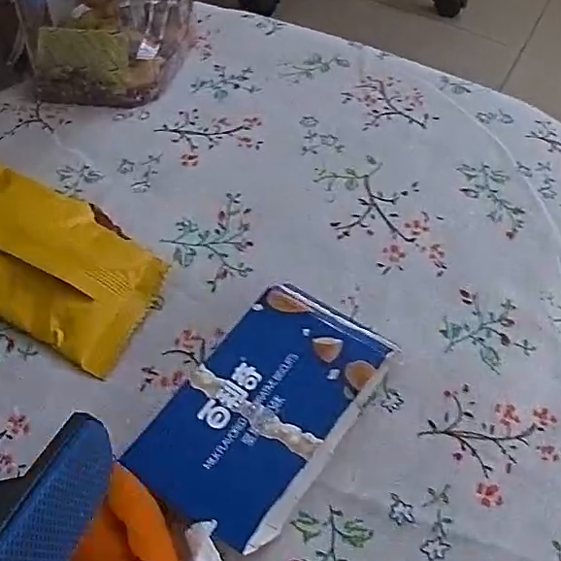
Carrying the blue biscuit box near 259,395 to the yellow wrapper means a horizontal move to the left in the frame.
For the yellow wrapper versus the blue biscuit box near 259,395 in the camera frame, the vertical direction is up.
